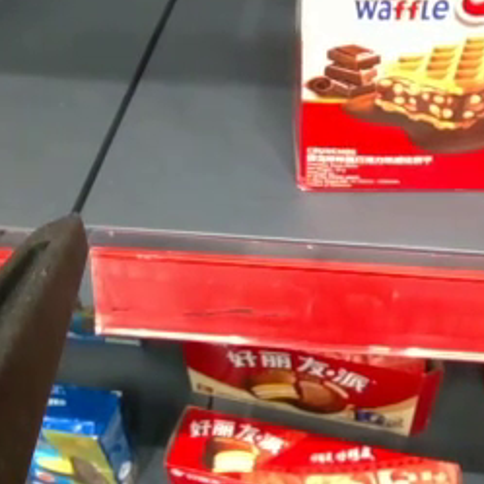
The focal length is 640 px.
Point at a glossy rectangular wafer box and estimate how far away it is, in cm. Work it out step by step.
Position in the image: (366, 391)
Edges: (182, 351), (432, 401)
Apparent span = sqrt((432 - 182)^2 + (401 - 351)^2) = 255 px
Physical span ≈ 25.4 cm
Depth = focal length * physical span / apparent span = 640 * 25.4 / 255 = 63.7 cm
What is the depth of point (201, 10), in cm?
43.0
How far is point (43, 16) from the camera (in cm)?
42.7
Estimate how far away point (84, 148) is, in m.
0.331
